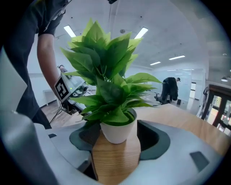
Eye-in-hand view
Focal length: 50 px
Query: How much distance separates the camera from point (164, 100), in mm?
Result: Approximately 1300 mm.
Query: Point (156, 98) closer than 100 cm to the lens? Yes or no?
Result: No.
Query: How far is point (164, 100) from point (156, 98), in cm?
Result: Approximately 32.0 cm.
